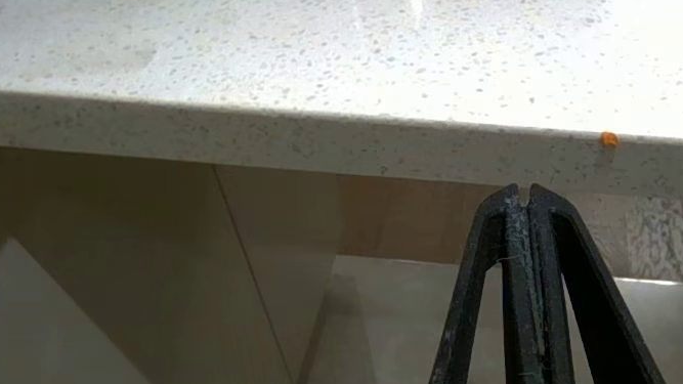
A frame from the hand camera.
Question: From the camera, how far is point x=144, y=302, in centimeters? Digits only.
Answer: 62.0

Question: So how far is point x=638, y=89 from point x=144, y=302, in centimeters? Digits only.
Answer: 46.8

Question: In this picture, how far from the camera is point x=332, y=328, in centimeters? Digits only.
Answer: 127.9

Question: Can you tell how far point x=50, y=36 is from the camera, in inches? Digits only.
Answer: 15.4

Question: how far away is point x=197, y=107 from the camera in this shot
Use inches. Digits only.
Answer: 13.1

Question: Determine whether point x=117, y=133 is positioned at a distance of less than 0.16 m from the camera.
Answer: no

